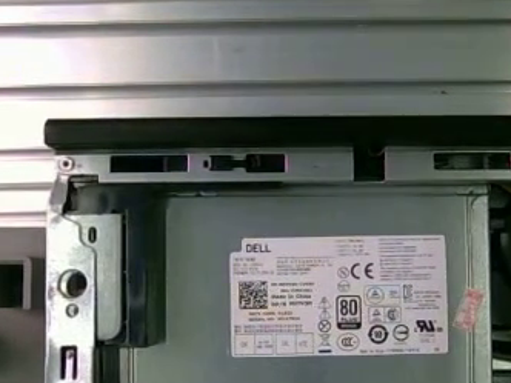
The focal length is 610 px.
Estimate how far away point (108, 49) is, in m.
0.382
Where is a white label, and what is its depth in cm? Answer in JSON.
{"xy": [348, 296], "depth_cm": 21.9}
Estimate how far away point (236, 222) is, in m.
0.219
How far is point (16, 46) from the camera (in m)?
0.382
